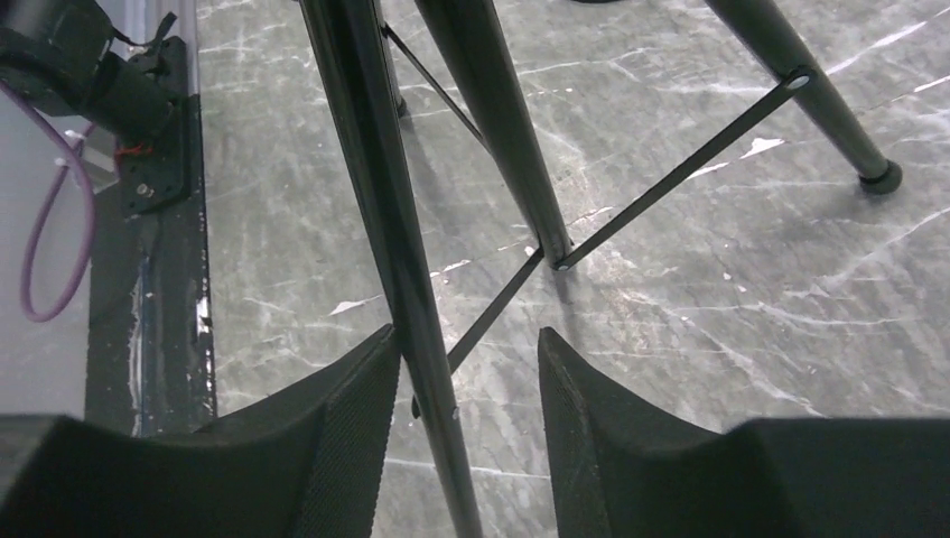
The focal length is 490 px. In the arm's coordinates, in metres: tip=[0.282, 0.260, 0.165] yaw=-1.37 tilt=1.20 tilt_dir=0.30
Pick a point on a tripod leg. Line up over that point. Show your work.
Tripod leg: at (862, 154)
Going straight down, the gripper lands at: (465, 327)
Gap right in the image ≈ 0.173 m
Gap up in the image ≈ 0.101 m
Image right, in the arm's axes = (cos(yaw), sin(yaw)) = (cos(-1.37), sin(-1.37)) = (0.199, -0.980)
Image up, in the arm's axes = (-sin(yaw), cos(yaw)) = (0.980, 0.199)
Move = gap right · image right + gap up · image up = 0.173 · (0.199, -0.980) + 0.101 · (0.980, 0.199) = (0.133, -0.149) m
New position = tip + move = (0.282, 0.260) + (0.133, -0.149) = (0.415, 0.111) m
Length of the move = √(0.133² + (-0.149)²) = 0.200 m
Lined up before the move (within 0.02 m)? 0.200 ≥ 0.02, so no
